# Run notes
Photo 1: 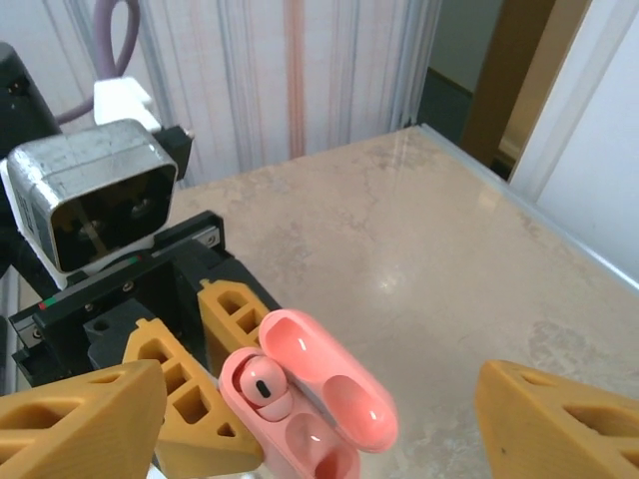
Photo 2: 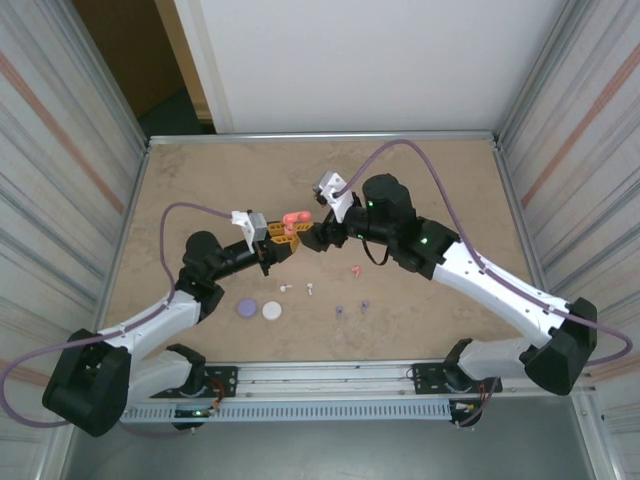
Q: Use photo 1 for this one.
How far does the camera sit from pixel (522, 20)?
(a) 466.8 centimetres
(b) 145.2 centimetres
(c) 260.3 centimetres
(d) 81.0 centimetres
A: b
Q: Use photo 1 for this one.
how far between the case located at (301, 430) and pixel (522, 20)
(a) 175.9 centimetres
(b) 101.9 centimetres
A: a
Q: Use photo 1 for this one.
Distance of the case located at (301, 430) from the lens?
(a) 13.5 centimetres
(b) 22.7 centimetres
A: a
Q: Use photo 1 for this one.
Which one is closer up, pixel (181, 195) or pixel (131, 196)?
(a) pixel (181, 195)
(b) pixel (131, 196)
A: b
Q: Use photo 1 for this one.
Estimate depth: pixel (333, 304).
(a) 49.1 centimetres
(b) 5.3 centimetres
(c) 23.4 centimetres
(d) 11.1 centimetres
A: a
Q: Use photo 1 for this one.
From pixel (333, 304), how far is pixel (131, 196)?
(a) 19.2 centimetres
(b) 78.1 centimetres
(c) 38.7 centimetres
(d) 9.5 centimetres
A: c
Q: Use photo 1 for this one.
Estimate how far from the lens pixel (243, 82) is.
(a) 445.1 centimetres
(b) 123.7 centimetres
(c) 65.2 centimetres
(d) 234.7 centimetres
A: c
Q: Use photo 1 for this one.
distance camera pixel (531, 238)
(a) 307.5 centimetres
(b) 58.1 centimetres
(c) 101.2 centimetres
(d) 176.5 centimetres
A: b
